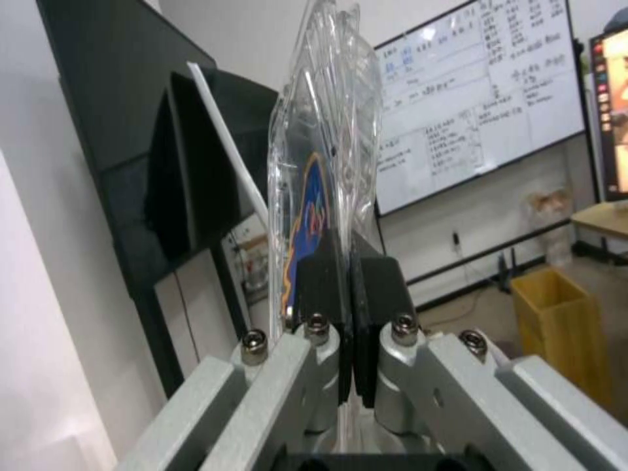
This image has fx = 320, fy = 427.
The spot at pixel (488, 299) is at a depth of 259 centimetres.
Judging by eye, the spot at pixel (519, 112) is 226 centimetres from the camera.
The spot at pixel (194, 358) and the spot at pixel (400, 122) differ in depth, and the closer of them is the spot at pixel (194, 358).
The distance between the lens and the spot at pixel (38, 129) is 72 centimetres.
In camera coordinates, the spot at pixel (426, 100) has a depth of 228 centimetres.
The depth of the spot at pixel (227, 277) is 133 centimetres.
